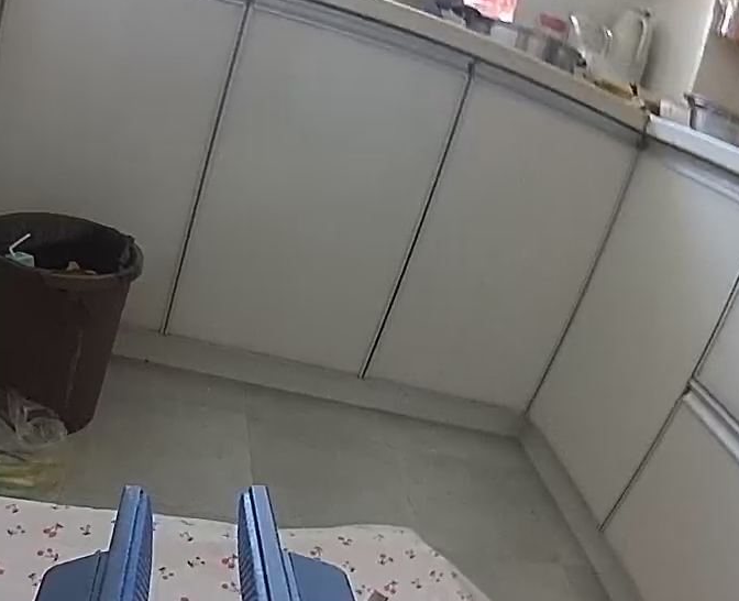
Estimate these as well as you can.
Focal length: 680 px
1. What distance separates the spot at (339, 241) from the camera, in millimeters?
~1231 millimeters.
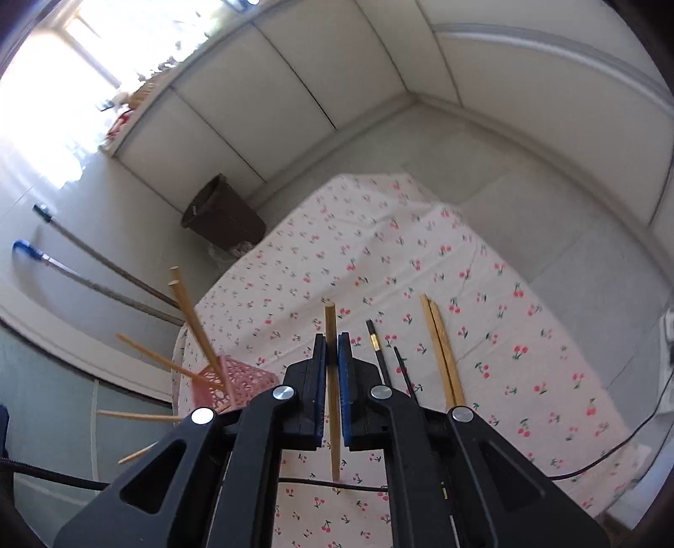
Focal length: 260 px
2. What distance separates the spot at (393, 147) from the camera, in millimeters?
~914 millimeters.
